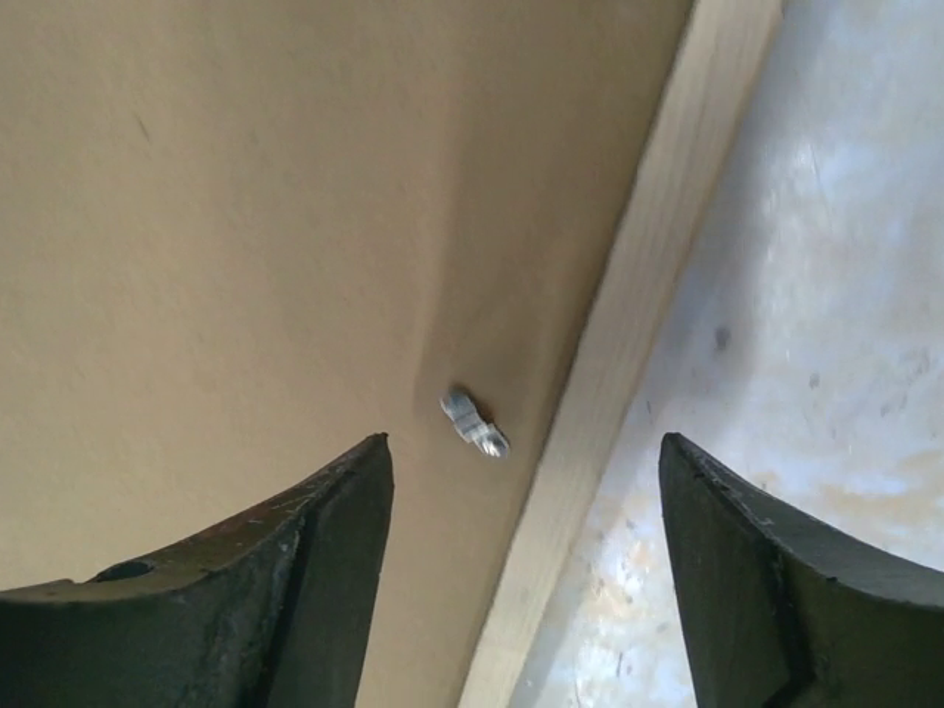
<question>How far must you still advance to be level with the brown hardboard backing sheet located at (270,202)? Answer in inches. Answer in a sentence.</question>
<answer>The along-axis distance from the fingertips to the brown hardboard backing sheet located at (270,202) works out to 1.7 in.</answer>
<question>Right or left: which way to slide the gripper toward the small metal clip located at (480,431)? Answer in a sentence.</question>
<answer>To line up with the small metal clip located at (480,431), the gripper must shift left.</answer>
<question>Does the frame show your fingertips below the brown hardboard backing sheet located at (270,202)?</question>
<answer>Yes.</answer>
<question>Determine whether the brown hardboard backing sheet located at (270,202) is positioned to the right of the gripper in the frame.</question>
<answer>no</answer>
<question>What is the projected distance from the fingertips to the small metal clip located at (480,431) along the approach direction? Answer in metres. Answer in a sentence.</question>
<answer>The approach-axis offset between the TCP and the small metal clip located at (480,431) is 0.014 m.</answer>
